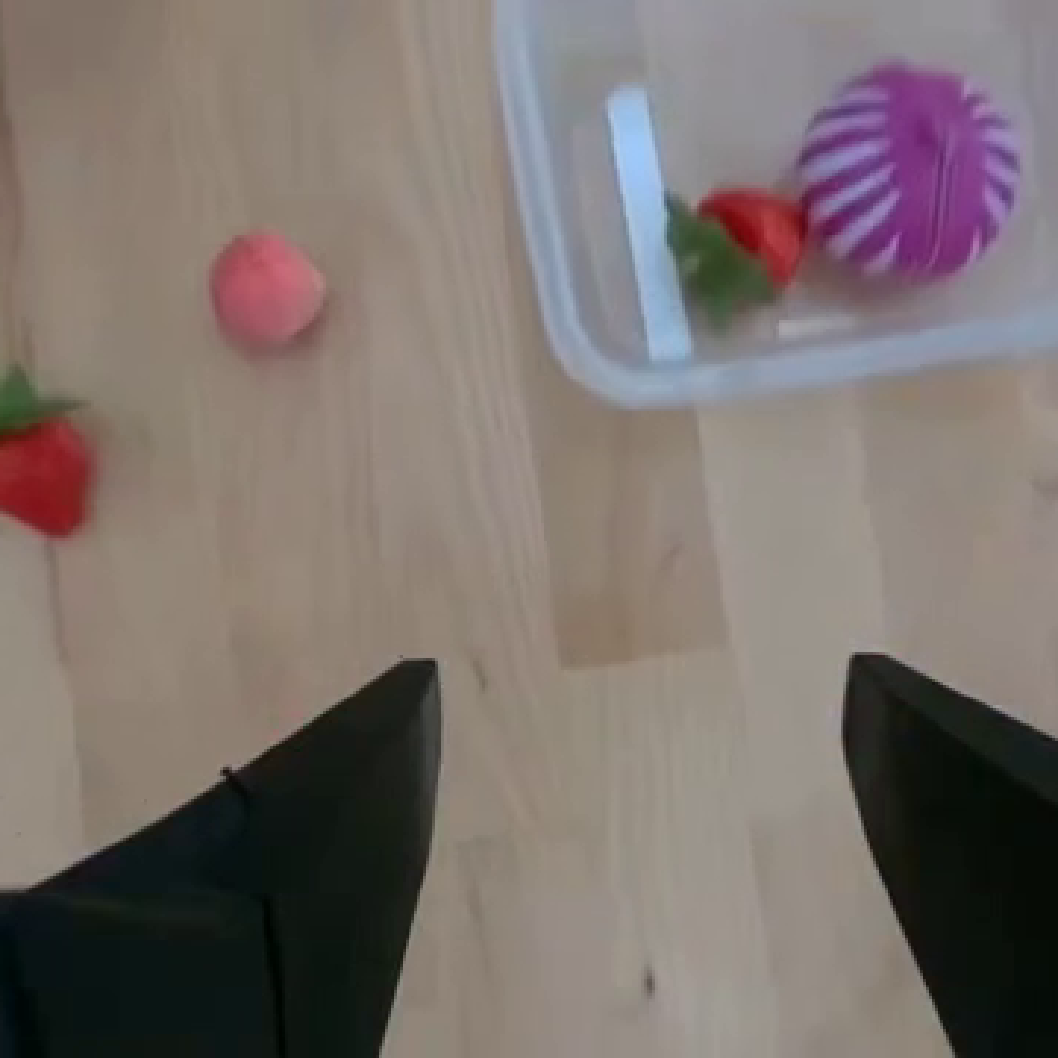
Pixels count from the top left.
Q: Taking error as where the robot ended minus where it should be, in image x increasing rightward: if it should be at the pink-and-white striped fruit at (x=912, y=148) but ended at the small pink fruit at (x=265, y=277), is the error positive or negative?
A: negative
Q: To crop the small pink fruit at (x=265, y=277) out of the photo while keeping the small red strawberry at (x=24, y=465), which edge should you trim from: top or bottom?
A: top
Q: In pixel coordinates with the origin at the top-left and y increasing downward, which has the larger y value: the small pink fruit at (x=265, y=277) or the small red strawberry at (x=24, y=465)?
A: the small red strawberry
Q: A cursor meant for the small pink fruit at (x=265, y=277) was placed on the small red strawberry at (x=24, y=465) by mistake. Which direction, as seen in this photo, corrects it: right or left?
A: right
